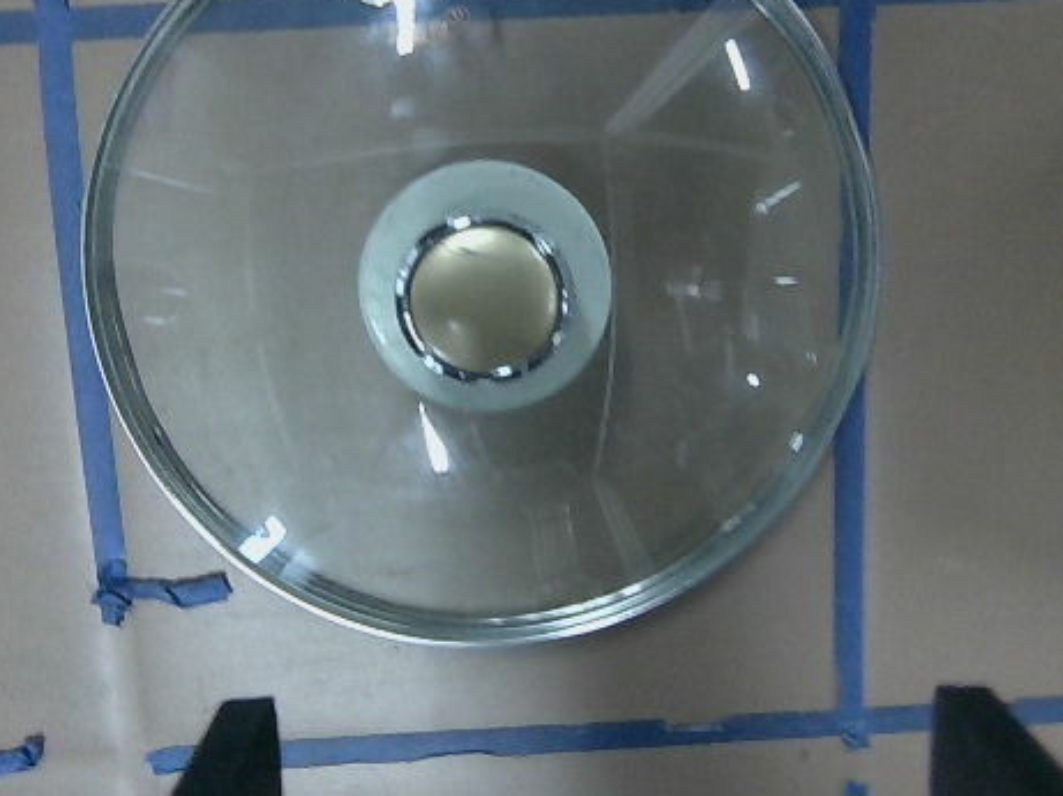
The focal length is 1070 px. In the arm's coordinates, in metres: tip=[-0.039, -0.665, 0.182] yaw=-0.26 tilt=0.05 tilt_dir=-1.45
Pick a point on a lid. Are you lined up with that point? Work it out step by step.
Lid: at (478, 243)
Spot straight below the gripper: (542, 433)
Error right in the image: about -0.019 m
Error up in the image: about 0.065 m
Image right, in the arm's axes = (cos(yaw), sin(yaw)) = (cos(-0.26), sin(-0.26)) = (0.966, -0.257)
Image up, in the arm's axes = (-sin(yaw), cos(yaw)) = (0.257, 0.966)
Move = error right * image right + error up * image up = -0.019 * (0.966, -0.257) + 0.065 * (0.257, 0.966) = (-0.002, 0.068) m
New position = tip + move = (-0.039, -0.665) + (-0.002, 0.068) = (-0.041, -0.597) m
Length of the move = sqrt((-0.002)^2 + 0.068^2) = 0.068 m
Lined up (within 0.02 m)? 0.068 >= 0.02, so no
